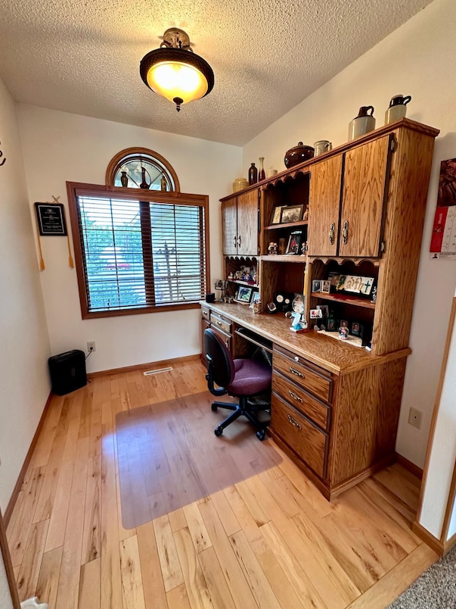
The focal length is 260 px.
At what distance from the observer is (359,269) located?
193 centimetres

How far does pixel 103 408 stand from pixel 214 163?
309cm

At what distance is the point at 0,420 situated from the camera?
1512 mm

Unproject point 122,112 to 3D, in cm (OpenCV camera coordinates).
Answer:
(-104, -190, 255)

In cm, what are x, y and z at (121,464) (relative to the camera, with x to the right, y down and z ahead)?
(-76, 114, 186)

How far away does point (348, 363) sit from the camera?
1.43 meters

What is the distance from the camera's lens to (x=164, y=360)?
3.43m

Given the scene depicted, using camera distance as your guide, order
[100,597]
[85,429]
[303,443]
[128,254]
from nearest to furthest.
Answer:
[100,597] < [303,443] < [85,429] < [128,254]

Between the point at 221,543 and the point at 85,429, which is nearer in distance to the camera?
the point at 221,543

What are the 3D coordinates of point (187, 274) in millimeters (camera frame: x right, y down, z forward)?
(-524, -399, 3397)

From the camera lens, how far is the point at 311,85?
212 centimetres

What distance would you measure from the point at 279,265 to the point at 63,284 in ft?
7.67

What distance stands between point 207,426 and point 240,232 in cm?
201

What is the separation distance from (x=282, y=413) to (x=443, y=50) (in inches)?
93.8

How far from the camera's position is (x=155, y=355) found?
3.38 metres

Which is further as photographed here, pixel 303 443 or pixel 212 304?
pixel 212 304

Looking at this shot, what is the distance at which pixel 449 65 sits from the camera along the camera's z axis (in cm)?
135

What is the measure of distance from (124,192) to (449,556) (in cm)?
373

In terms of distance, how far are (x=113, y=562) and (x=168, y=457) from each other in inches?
26.3

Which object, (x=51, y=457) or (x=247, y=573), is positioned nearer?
(x=247, y=573)

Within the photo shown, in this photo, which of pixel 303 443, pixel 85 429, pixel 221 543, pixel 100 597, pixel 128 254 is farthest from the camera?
pixel 128 254

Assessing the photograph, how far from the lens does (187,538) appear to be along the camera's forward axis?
4.47ft

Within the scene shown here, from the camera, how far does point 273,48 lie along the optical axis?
173 cm
